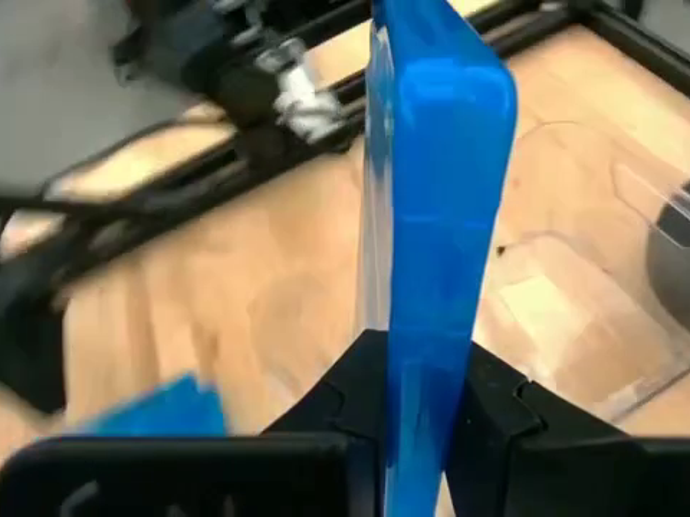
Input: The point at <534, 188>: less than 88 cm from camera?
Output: Yes
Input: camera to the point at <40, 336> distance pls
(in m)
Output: Its depth is about 0.312 m.
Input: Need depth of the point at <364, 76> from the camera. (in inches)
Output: Roughly 20.7 in from the viewpoint.
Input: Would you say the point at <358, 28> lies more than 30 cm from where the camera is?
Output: Yes
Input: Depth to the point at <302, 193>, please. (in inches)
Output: Around 19.1 in.
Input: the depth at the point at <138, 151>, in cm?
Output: The depth is 60.1 cm.
